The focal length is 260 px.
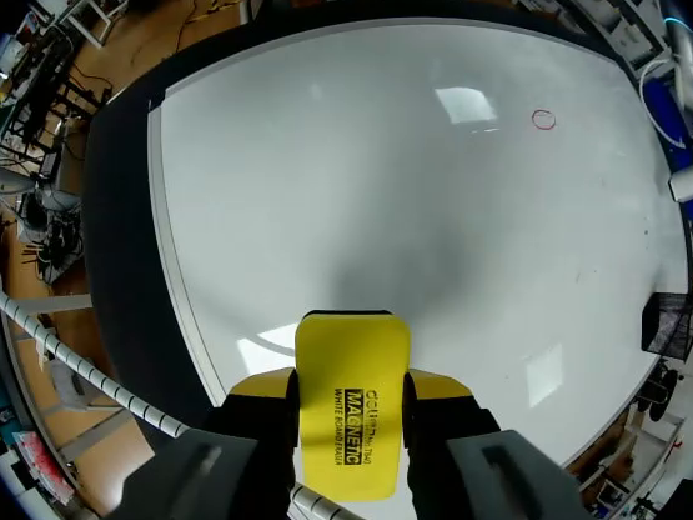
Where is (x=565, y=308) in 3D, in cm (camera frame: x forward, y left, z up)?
(17.9, -20.3, -4.5)

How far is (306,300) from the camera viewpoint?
17.8 cm

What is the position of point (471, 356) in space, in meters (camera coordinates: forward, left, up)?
(0.177, -0.096, -0.075)

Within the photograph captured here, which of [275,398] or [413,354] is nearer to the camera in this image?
[275,398]

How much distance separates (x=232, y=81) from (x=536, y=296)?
329mm

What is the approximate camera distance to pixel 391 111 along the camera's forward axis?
0.605ft

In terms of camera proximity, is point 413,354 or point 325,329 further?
point 413,354

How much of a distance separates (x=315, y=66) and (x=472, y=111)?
14.4 centimetres

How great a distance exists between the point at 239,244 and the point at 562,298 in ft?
0.916

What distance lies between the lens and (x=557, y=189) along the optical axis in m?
0.184

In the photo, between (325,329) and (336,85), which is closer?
(325,329)

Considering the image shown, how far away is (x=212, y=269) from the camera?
0.583ft

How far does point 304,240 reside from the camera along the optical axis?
0.179 metres

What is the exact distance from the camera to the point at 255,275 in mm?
178

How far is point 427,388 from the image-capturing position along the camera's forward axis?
0.084 meters

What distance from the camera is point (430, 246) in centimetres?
18.0

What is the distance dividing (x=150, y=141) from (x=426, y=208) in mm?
258
